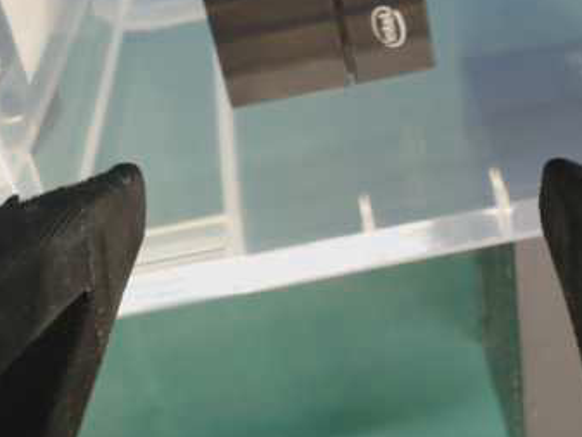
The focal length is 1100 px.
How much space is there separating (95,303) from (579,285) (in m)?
0.06

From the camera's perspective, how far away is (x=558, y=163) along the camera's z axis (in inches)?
6.12

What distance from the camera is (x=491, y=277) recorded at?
1.418 feet

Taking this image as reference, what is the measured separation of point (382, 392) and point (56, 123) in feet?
0.87

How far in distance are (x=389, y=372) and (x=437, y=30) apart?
20.9cm

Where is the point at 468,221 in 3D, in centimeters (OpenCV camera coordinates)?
(4.0, 0.1, 24.7)

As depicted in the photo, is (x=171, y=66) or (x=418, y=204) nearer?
(x=418, y=204)

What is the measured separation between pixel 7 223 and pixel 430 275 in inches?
13.28

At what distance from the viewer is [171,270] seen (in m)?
0.25

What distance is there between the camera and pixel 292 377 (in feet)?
1.59

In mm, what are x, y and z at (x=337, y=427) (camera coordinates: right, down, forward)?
(21, 94, 502)

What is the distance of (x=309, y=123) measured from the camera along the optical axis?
0.29 metres

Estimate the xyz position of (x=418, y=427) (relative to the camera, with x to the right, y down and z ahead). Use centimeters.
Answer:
(5.8, 9.5, 50.5)

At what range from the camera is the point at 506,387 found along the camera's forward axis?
0.42 metres

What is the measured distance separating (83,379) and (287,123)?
0.15 metres

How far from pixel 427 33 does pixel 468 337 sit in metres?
0.23

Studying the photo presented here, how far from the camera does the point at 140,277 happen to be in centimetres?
24.7

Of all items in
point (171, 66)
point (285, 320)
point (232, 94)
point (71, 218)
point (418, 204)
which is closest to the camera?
point (71, 218)

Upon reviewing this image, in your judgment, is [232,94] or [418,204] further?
[232,94]

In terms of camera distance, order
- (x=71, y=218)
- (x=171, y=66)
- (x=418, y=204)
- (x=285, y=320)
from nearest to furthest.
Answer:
1. (x=71, y=218)
2. (x=418, y=204)
3. (x=171, y=66)
4. (x=285, y=320)

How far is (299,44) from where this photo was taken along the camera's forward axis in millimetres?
273

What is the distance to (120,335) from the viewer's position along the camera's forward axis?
465mm

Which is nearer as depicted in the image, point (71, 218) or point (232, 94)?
point (71, 218)
